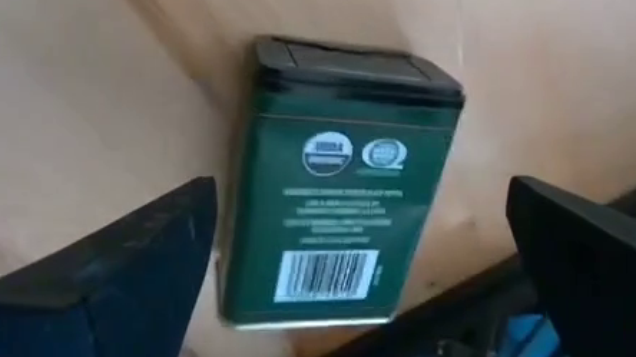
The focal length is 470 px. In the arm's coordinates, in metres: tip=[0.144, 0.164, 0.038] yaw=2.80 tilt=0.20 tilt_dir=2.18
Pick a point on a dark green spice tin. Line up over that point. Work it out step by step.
Dark green spice tin: at (334, 205)
Going straight down, the gripper lands at: (354, 159)
Offset right in the image ≈ -0.005 m
Offset up in the image ≈ -0.015 m
Image right, in the arm's axes = (cos(yaw), sin(yaw)) = (cos(2.80), sin(2.80)) = (-0.942, 0.335)
Image up, in the arm's axes = (-sin(yaw), cos(yaw)) = (-0.335, -0.942)
Move = offset right × image right + offset up × image up = -0.005 × (-0.942, 0.335) + (-0.015) × (-0.335, -0.942) = (0.010, 0.012) m
Goal = tip + move = (0.144, 0.164) + (0.010, 0.012) = (0.154, 0.176) m
Length of the move = √(0.010² + 0.012²) = 0.016 m
Lined up to begin with (within 0.02 m)? 0.016 < 0.02, so yes
